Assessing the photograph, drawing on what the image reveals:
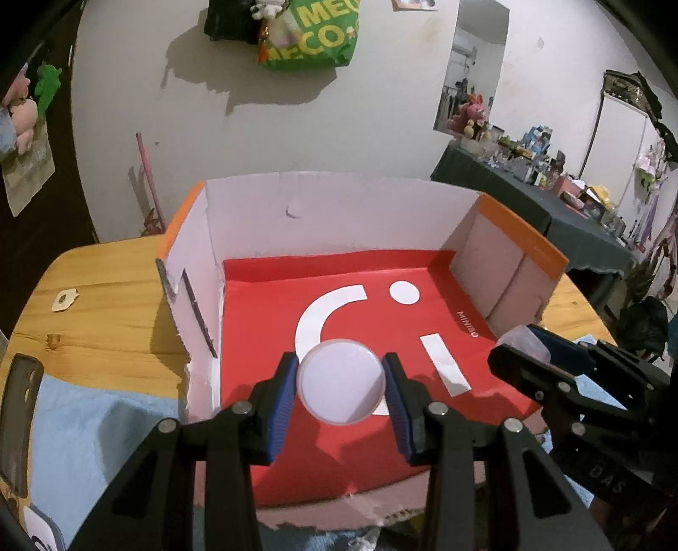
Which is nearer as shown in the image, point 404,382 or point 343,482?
point 404,382

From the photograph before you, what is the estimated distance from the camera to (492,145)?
2.864 feet

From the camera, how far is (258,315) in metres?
0.22

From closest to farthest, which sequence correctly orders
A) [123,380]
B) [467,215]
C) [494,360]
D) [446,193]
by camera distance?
[494,360]
[123,380]
[446,193]
[467,215]

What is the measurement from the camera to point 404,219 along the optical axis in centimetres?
24.2

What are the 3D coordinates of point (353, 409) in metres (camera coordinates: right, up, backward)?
(0.006, -0.047, -0.099)

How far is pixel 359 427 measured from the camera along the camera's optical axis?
158 mm

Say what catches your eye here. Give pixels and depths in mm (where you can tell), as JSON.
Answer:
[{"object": "dark phone", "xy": [17, 416]}, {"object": "wooden table", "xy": [106, 305]}, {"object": "round white lidded container", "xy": [341, 382], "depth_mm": 101}, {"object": "open cardboard box", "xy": [339, 212], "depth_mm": 223}]

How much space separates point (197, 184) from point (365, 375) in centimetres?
17.5

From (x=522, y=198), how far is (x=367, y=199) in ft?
2.42

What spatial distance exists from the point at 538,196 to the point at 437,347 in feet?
2.89

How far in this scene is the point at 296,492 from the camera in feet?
0.39

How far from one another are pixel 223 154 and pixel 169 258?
1056mm

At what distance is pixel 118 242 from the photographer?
285 mm

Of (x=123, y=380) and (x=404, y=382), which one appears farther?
(x=123, y=380)

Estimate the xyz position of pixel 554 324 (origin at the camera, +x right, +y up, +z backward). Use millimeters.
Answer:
(301, -43, -268)

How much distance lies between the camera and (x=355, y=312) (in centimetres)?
23.7

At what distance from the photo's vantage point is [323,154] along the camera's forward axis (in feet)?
3.24
